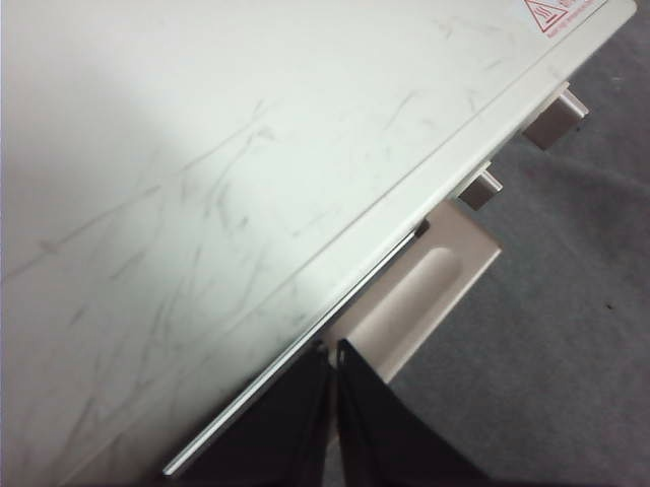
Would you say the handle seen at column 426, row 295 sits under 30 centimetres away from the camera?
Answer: Yes.
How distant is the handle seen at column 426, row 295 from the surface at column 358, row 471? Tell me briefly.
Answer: Approximately 6.8 centimetres.
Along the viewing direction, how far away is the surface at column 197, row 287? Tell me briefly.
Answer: 11.7 centimetres.
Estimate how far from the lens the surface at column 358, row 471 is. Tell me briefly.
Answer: Close to 8.7 centimetres.
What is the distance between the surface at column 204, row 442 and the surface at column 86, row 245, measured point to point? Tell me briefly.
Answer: ~5.6 centimetres
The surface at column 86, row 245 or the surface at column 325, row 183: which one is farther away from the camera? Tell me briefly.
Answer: The surface at column 325, row 183 is farther.
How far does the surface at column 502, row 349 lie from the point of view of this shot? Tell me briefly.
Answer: About 35.5 centimetres from the camera.
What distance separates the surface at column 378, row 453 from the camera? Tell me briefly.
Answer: It's about 7.2 centimetres away.
